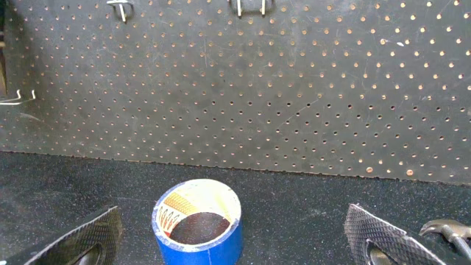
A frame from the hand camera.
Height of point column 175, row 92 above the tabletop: 11.3 cm.
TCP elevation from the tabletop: 15.4 cm.
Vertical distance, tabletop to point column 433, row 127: 7.6 cm.
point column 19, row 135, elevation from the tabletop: 3.5 cm.
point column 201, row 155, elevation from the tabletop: 1.8 cm.
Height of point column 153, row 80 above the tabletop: 13.1 cm.
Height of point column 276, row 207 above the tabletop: 0.0 cm.
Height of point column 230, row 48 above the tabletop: 16.9 cm.
